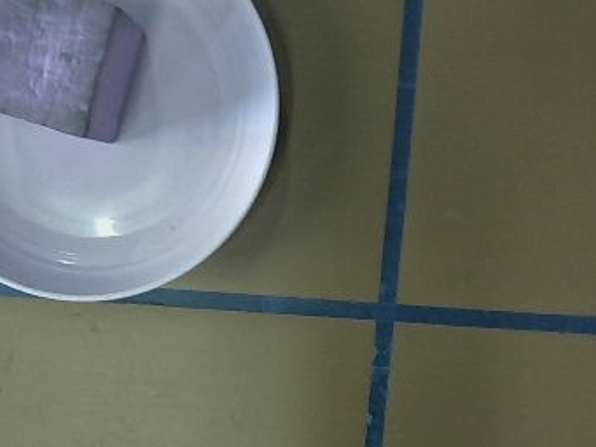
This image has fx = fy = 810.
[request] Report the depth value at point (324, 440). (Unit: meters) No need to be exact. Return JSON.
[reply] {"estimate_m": 0.44}
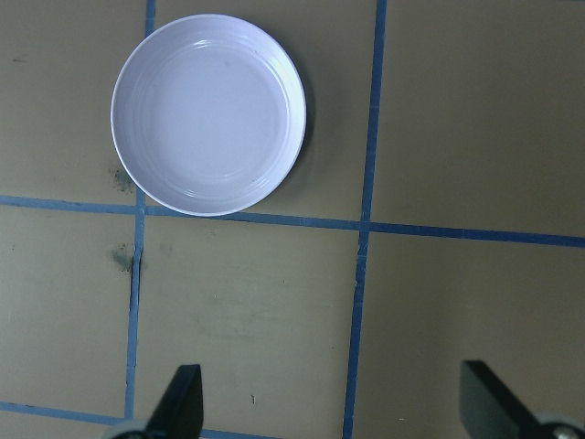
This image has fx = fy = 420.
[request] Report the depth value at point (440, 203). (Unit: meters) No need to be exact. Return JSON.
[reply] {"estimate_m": 0.43}
